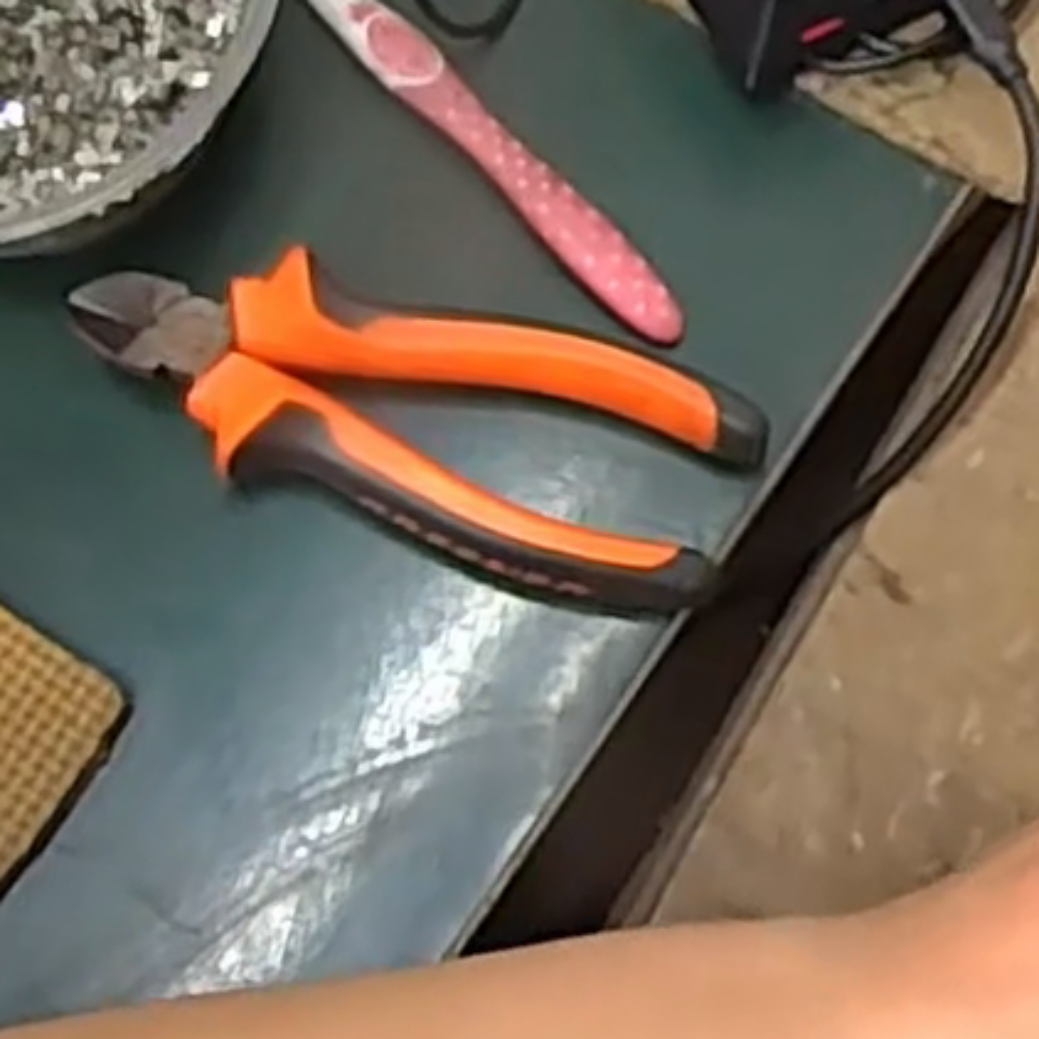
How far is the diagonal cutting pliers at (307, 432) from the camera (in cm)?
38.0
